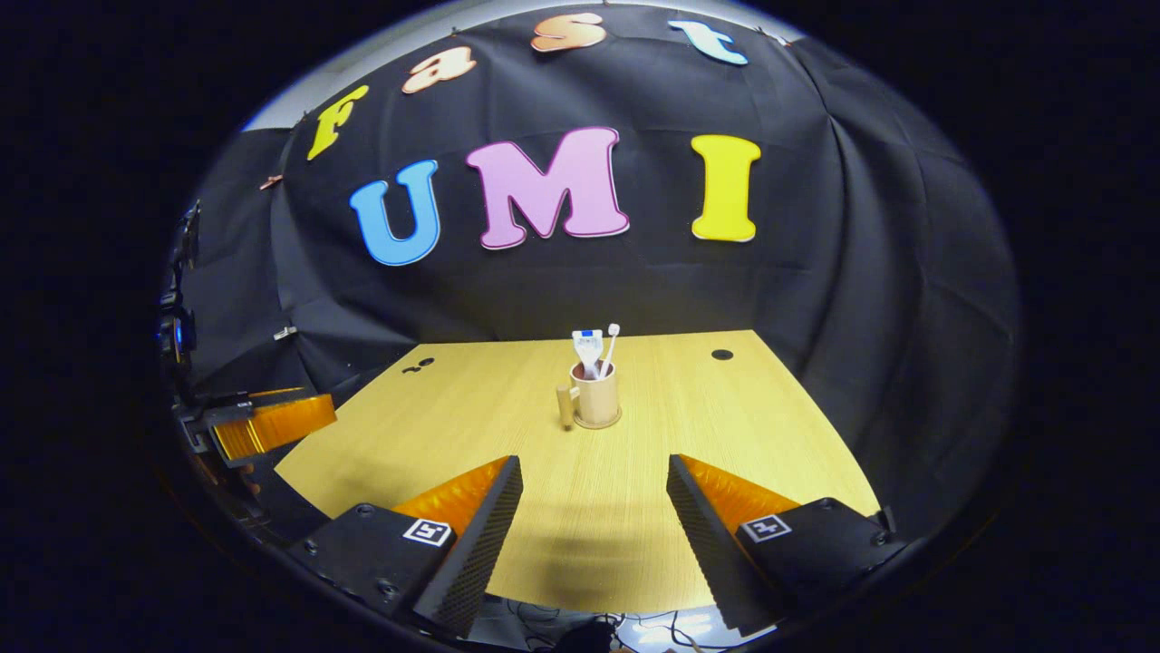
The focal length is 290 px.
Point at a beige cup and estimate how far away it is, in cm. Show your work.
Location: (590, 402)
Opposite edges: (557, 399), (617, 392)
Size in the image = sqrt((617 - 557)^2 + (399 - 392)^2) = 60 px
Real size: about 10.2 cm
Depth = focal length * real size / size in the image = 290 * 10.2 / 60 = 49.3 cm
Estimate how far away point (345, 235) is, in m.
0.654
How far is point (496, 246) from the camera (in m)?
0.686
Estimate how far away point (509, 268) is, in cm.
72.2
